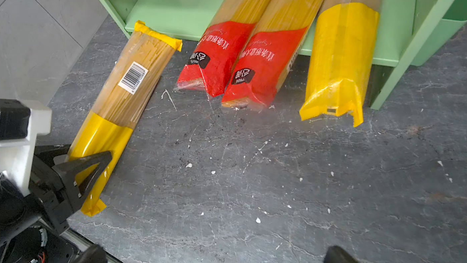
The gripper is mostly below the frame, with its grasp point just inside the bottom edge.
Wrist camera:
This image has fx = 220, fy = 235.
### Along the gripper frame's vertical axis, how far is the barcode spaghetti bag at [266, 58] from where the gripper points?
3.2 cm up

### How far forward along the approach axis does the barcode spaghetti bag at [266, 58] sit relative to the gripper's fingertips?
Around 24.1 cm

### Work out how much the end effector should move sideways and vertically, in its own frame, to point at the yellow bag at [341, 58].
14.4 cm right / 3.8 cm up

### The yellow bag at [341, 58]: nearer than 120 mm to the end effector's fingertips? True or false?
False

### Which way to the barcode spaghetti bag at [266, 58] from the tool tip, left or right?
Right

